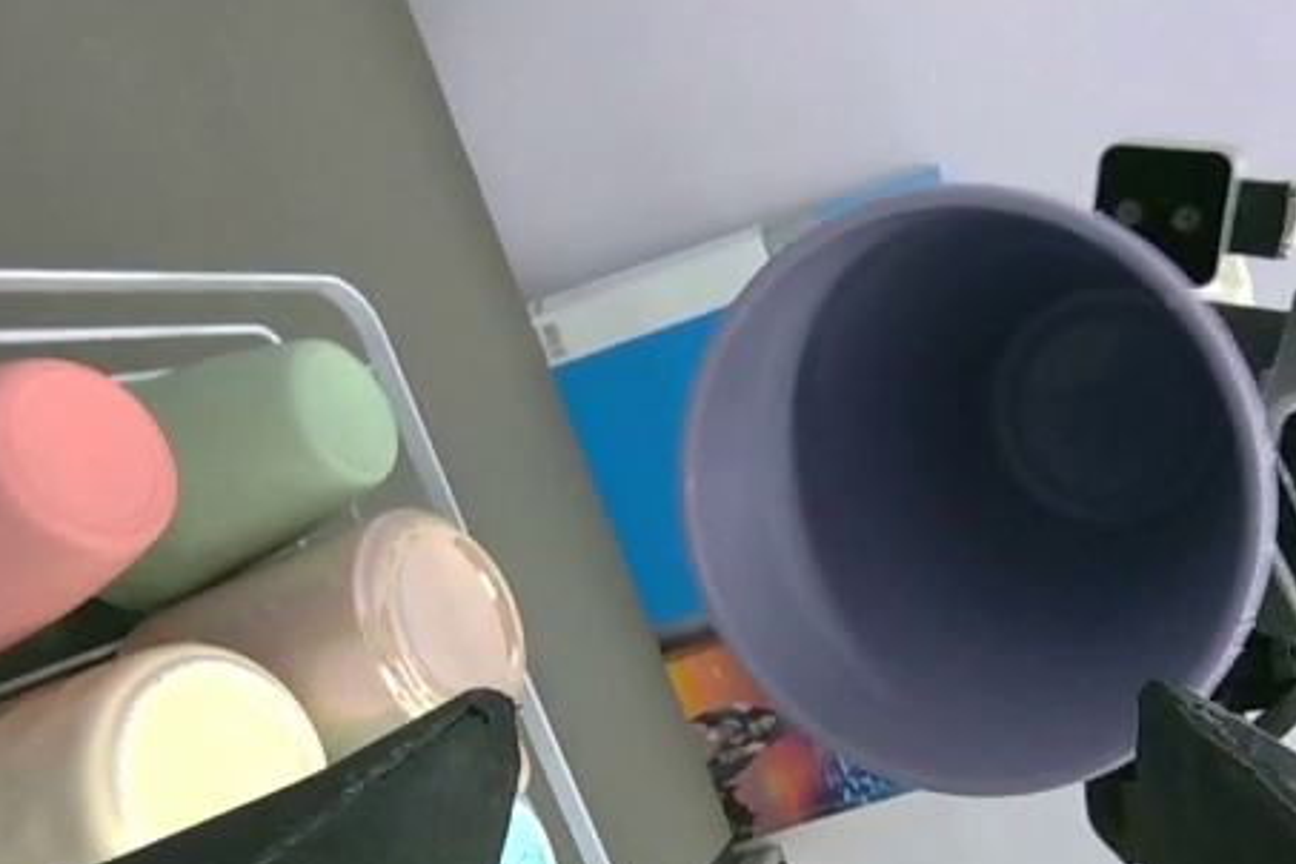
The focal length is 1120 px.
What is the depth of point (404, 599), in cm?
36.0
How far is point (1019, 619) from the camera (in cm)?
21.2
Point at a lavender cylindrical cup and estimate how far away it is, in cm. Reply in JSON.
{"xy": [985, 493], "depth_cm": 24.1}
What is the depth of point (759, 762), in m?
0.83
